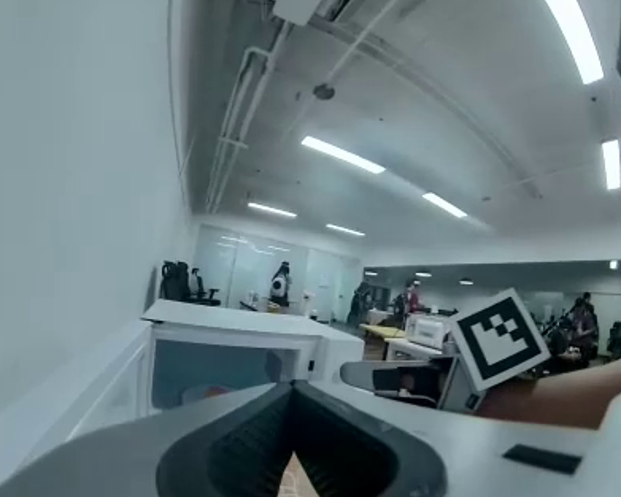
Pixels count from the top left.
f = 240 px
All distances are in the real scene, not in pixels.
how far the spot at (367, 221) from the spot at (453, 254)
My estimate is 224.4 centimetres.
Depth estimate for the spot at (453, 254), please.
I'd estimate 535.6 centimetres.
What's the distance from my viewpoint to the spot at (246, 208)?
It's 552.0 centimetres away.
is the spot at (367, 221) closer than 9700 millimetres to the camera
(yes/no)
Yes.
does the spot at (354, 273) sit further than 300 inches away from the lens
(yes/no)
No.
